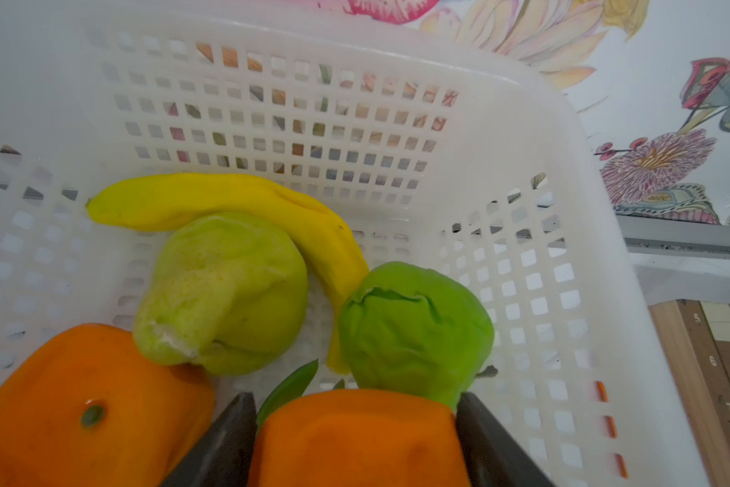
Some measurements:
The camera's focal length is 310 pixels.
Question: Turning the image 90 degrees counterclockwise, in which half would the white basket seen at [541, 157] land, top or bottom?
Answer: top

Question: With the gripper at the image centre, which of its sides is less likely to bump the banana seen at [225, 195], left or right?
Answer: right

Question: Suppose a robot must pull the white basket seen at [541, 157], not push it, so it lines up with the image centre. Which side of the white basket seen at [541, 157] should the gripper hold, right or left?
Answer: left

